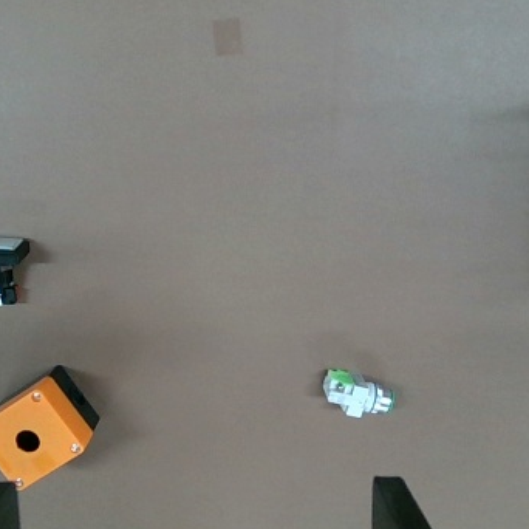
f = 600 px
- the orange box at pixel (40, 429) left or right of hand: left
- sensor-to-orange box distance (m): 0.527
